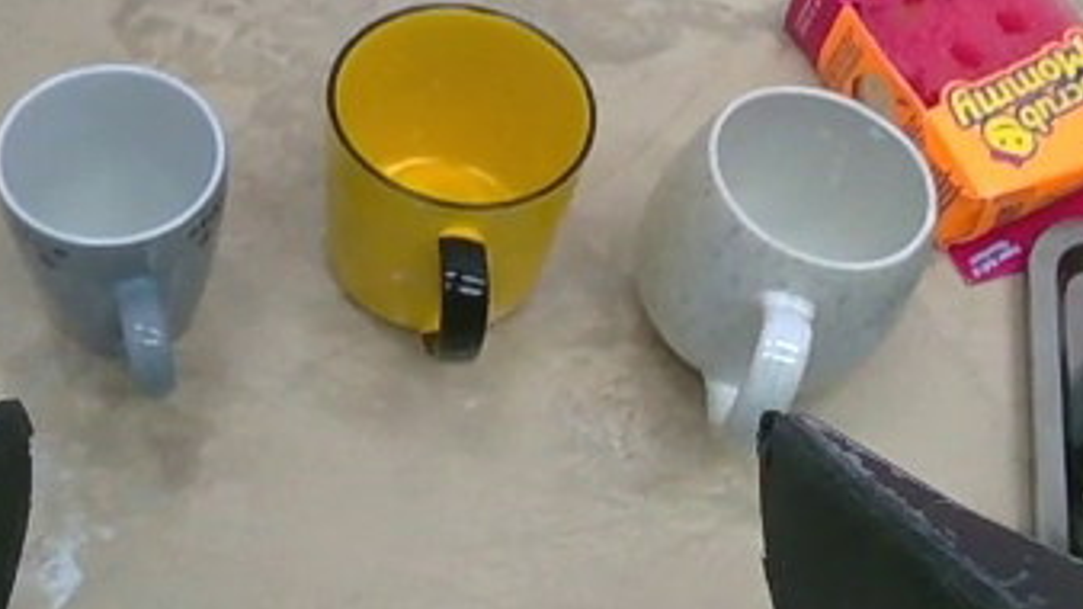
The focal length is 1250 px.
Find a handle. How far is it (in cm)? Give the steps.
Location: (462, 261)
Edges: (450, 361), (471, 237)
Size in pixels = √((471 − 450)² + (361 − 237)²) = 126 px
True size ≈ 3.9 cm
Depth = focal length × true size ÷ size in pixels = 1250 × 3.9 ÷ 126 = 38.7 cm
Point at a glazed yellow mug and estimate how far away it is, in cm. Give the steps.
Location: (456, 107)
Edges: (376, 314), (502, 12)
Size in pixels = √((502 − 376)² + (314 − 12)²) = 327 px
True size ≈ 11.4 cm
Depth = focal length × true size ÷ size in pixels = 1250 × 11.4 ÷ 327 = 43.6 cm
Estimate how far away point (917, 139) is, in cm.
50.4
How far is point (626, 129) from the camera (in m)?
0.526
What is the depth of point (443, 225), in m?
0.389
